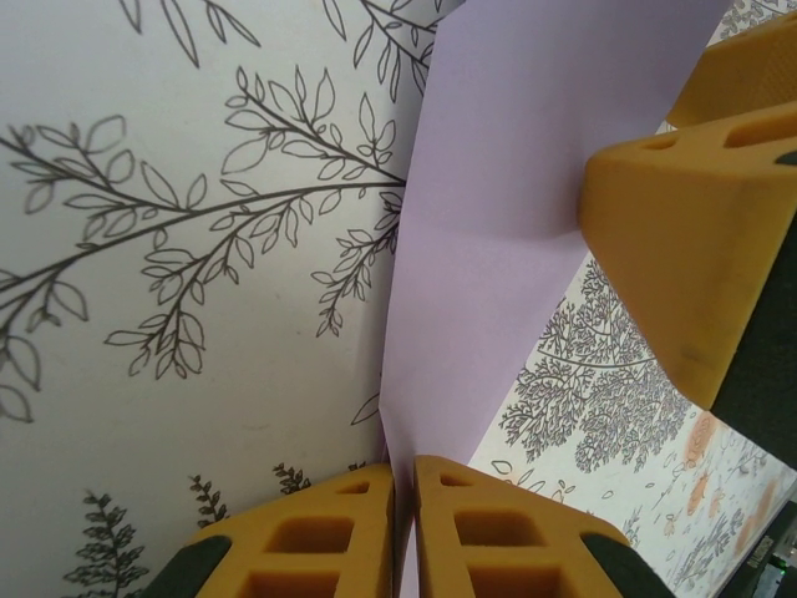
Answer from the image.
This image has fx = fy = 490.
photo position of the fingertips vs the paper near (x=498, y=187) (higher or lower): lower
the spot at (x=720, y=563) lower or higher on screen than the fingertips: lower
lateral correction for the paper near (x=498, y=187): right
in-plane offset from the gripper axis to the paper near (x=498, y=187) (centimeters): 1.7 right; 5.2 up
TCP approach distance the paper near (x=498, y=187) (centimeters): 2.0
